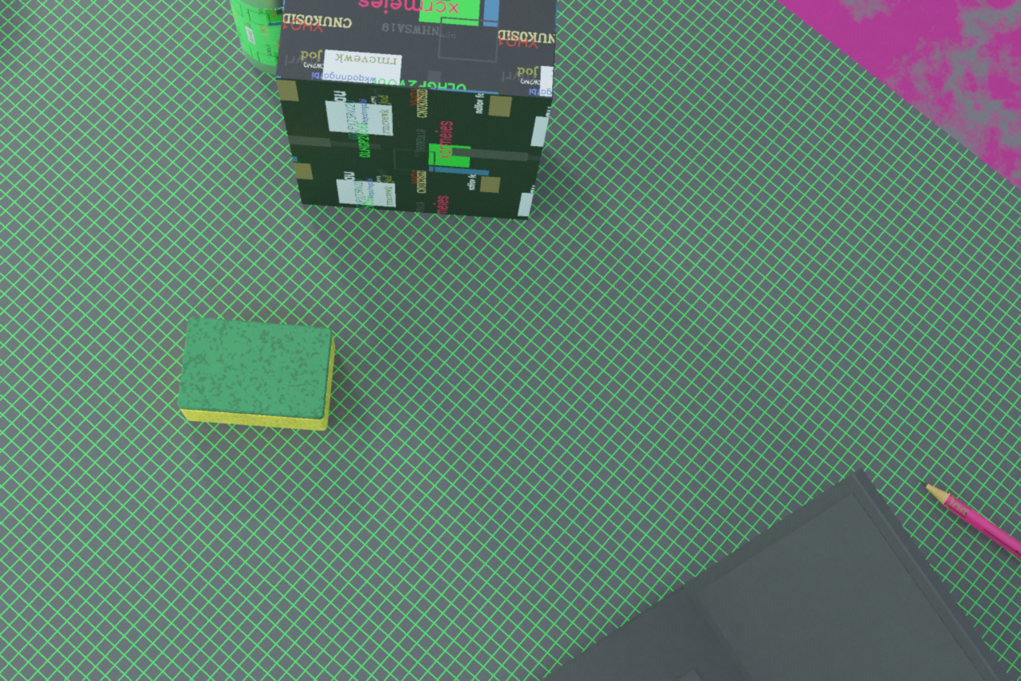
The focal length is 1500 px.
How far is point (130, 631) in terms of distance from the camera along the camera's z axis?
3.142 ft

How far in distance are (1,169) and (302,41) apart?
300 mm

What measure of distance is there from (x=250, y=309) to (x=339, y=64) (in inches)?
9.07

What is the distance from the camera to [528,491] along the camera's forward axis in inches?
39.26

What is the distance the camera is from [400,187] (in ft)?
3.28

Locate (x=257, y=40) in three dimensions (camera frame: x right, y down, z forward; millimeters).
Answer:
(-172, -204, 1019)

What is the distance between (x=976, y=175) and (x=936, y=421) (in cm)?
18.7

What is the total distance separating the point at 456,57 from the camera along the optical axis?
857 mm

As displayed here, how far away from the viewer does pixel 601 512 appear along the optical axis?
3.269 feet

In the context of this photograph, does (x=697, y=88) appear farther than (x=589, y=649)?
Yes

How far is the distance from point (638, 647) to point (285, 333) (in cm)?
30.5

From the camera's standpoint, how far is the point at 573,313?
1.03 m

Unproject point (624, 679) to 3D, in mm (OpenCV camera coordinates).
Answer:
(72, 216, 956)

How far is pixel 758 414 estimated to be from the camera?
1.02 m

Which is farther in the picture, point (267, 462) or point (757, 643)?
point (267, 462)

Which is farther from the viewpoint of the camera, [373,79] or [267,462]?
[267,462]

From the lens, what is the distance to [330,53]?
852 millimetres
